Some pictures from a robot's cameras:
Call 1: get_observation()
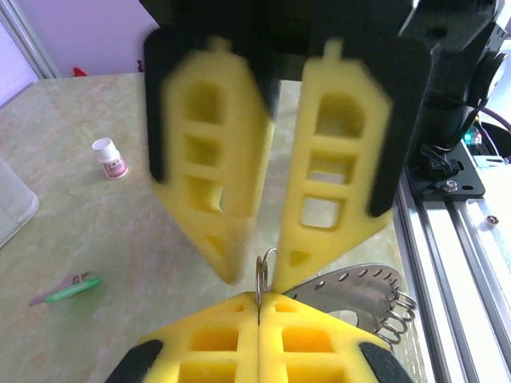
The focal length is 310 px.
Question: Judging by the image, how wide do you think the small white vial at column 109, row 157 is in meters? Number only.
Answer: 0.027

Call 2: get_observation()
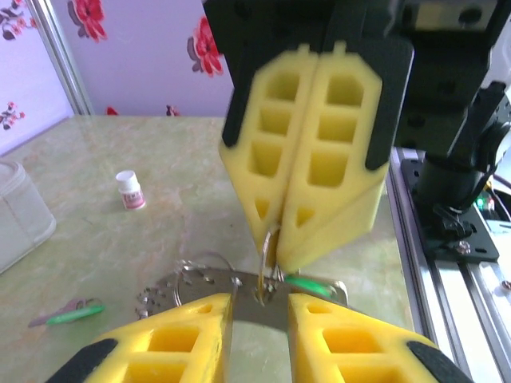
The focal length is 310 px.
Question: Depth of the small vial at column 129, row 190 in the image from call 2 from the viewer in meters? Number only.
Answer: 0.422

